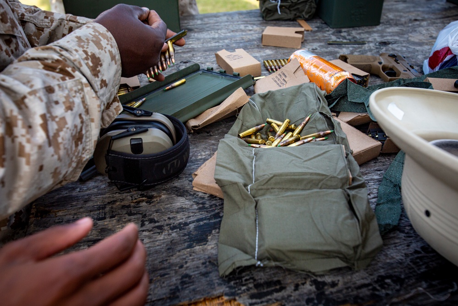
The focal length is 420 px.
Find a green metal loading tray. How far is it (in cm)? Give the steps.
Pixel: (188, 92)
Edge pixels: (122, 103), (253, 80)
Apparent size = sqrt((253 - 122)^2 + (103 - 80)^2) = 133 px
Physical size: about 30.2 cm
Distance = focal length * physical size / apparent size = 420 * 30.2 / 133 = 95.4 cm
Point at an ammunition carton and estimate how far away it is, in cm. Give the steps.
Pixel: (282, 78)
Edge pixels: (254, 88), (302, 70)
Apparent size = sqrt((302 - 254)^2 + (88 - 70)^2) = 51 px
Physical size: about 12.1 cm
Distance = focal length * physical size / apparent size = 420 * 12.1 / 51 = 99.6 cm
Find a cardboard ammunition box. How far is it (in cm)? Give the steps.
Pixel: (238, 62)
Edge pixels: (215, 55), (260, 69)
Apparent size = sqrt((260 - 215)^2 + (69 - 55)^2) = 47 px
Physical size: about 12.1 cm
Distance = focal length * physical size / apparent size = 420 * 12.1 / 47 = 108.1 cm
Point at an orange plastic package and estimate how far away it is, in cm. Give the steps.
Pixel: (321, 70)
Edge pixels: (292, 53), (355, 82)
Apparent size = sqrt((355 - 292)^2 + (82 - 53)^2) = 69 px
Physical size: about 16.0 cm
Distance = focal length * physical size / apparent size = 420 * 16.0 / 69 = 97.4 cm
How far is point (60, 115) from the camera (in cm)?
56.3
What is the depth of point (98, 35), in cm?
64.9
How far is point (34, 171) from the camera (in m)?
0.531
